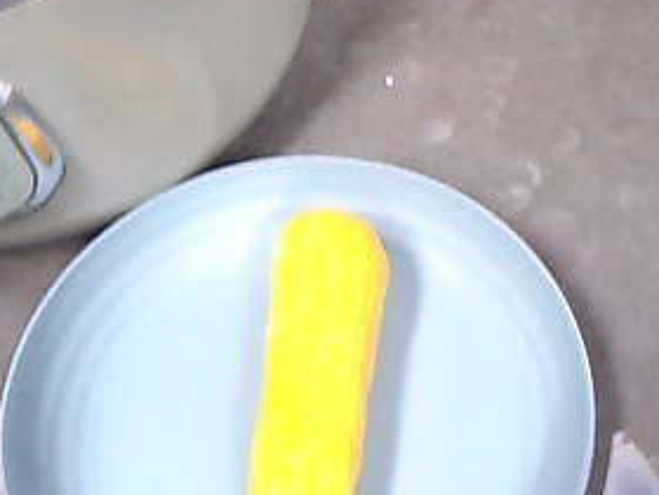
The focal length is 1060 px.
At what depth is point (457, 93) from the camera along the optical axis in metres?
0.45

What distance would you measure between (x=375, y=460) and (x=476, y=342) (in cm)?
5.6

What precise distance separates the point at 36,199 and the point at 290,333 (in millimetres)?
105

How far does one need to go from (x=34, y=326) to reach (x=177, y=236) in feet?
0.21

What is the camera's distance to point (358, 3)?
481mm

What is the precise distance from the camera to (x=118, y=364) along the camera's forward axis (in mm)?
389

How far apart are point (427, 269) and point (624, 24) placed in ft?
0.48

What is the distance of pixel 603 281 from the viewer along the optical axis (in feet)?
1.29

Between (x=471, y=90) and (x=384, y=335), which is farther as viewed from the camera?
(x=471, y=90)

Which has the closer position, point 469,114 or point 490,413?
point 490,413

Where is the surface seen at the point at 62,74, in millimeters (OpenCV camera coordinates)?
(-87, -56, 341)

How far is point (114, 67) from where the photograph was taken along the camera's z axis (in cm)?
35.0

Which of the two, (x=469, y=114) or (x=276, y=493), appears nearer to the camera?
(x=276, y=493)

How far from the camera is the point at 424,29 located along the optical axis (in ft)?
1.54

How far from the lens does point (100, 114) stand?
360 mm

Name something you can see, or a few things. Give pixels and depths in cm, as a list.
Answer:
- steamer [142, 53]: 35.3 cm
- corn [318, 392]: 33.7 cm
- plate [118, 430]: 37.6 cm

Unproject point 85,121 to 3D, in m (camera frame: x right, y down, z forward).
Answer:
(-0.083, -0.043, 0.359)

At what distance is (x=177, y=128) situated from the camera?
0.39 metres
